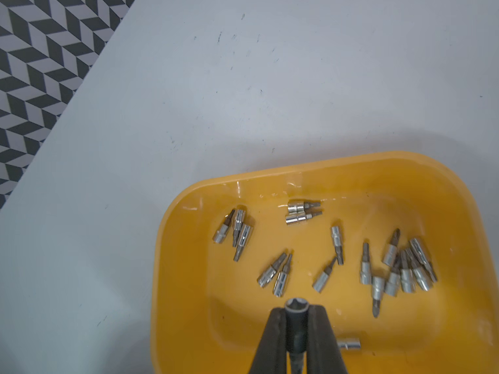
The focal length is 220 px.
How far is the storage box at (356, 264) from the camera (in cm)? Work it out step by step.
Real size: about 23.8 cm
Edges: (155, 264), (492, 264)
Size in the image = 492 - 155 = 337 px
Depth = focal length * real size / size in the image = 220 * 23.8 / 337 = 15.5 cm
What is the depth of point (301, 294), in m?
0.212
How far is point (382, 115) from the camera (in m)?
0.236
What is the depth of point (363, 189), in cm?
21.6
